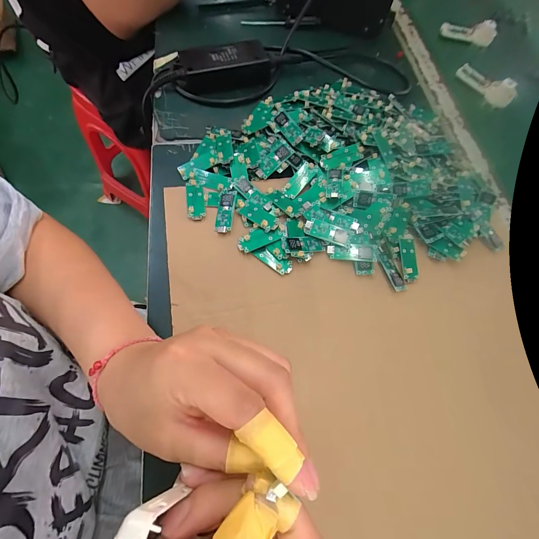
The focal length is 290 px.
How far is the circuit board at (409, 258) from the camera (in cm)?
30.8
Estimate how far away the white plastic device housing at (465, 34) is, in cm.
51.5
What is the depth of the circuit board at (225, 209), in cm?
31.4
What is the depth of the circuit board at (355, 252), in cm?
30.4
